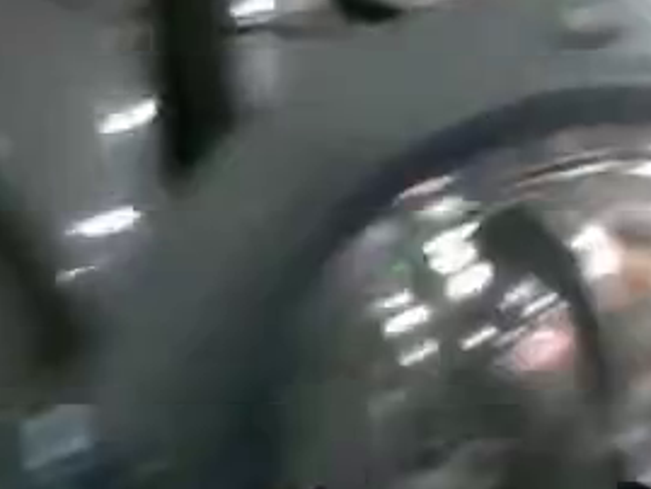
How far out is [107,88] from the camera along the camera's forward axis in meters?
0.48

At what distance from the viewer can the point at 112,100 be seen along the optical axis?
0.48 metres

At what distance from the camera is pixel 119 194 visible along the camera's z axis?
0.47 m

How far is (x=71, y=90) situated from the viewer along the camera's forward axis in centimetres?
46.1

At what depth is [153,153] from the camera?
1.650 ft

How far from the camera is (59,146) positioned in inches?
17.45

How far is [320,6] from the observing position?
0.63 metres

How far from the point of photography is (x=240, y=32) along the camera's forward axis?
0.60m

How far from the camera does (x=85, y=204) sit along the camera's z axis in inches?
17.57
